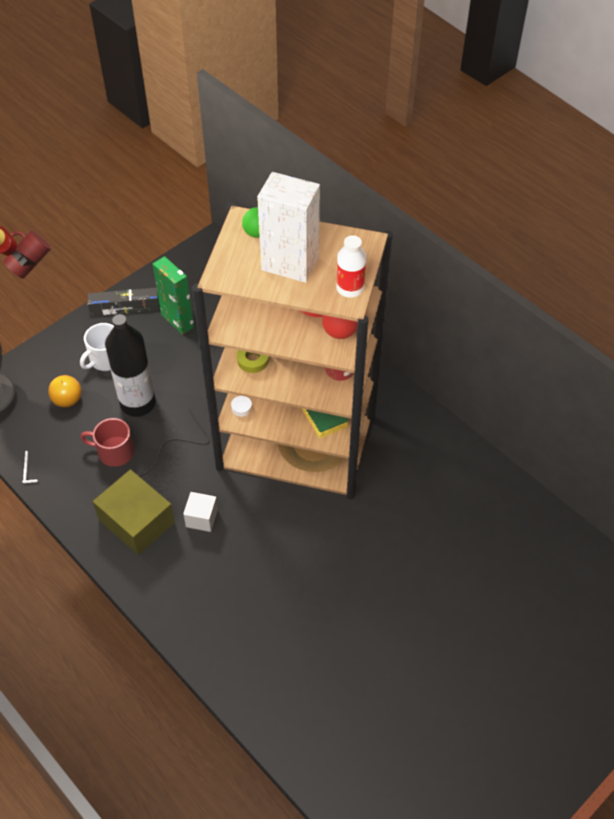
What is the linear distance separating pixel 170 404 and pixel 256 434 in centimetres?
34.0

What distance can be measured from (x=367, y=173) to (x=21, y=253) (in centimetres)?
175.7

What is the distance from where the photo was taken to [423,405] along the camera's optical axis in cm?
251.6

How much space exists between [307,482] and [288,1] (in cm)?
308.4

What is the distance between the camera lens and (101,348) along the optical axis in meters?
2.614

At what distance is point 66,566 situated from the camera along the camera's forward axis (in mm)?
3038

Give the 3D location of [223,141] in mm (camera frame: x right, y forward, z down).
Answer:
(-210, 2585, -674)

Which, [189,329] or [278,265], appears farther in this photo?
[189,329]

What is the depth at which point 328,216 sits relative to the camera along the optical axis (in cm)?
241.4

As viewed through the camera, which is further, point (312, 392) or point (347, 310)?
point (312, 392)

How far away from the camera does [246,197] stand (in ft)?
8.739

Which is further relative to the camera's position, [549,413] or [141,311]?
[141,311]

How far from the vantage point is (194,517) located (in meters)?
2.273

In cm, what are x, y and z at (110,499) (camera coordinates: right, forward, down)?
(-43.2, 226.2, 19.8)

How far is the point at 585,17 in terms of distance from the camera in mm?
3967

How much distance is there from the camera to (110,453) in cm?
236.6

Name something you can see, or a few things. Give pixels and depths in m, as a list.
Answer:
- bottle (129, 368): 2.341 m

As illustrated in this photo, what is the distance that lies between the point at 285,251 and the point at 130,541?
2.540 ft
